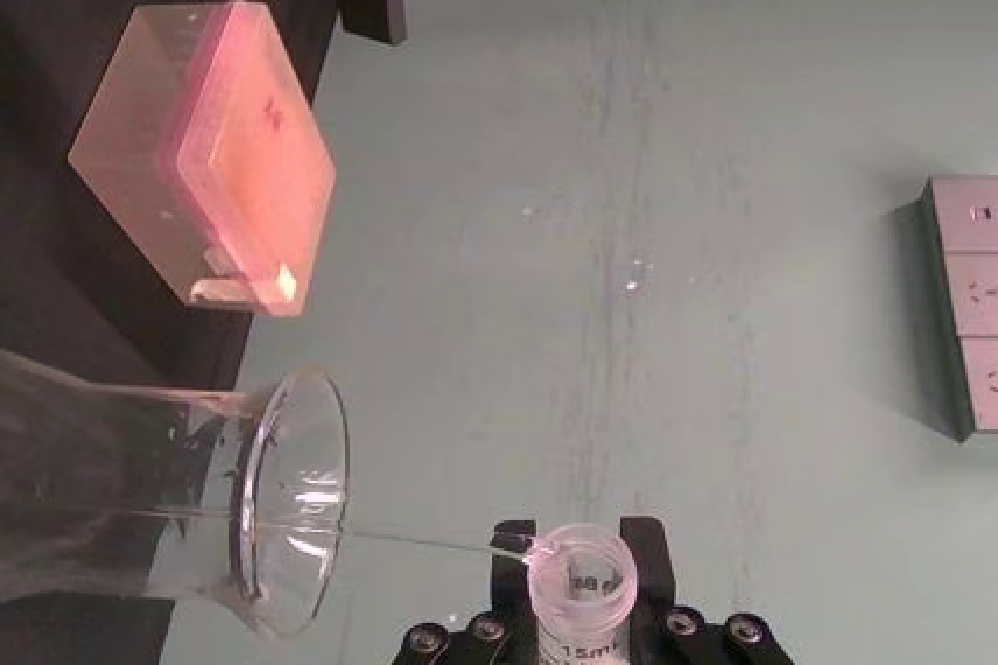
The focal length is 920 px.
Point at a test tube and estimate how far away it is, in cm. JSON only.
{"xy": [584, 579], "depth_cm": 14.4}
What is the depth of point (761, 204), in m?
0.926
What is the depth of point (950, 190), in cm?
88.4
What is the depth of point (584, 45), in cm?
104.8
